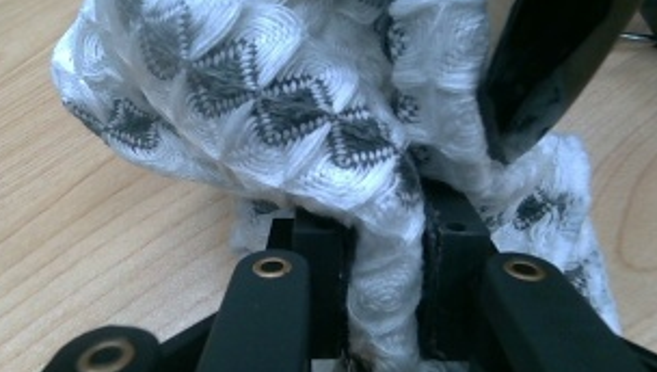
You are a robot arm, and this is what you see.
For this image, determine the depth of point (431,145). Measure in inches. I'd say 3 inches.
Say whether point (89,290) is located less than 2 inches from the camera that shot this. no
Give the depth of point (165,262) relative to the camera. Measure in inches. It's about 5 inches away.
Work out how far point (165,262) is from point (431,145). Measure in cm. That's roughly 9 centimetres.
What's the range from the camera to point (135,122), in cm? About 9 centimetres.
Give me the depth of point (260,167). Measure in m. I'd estimate 0.08 metres.
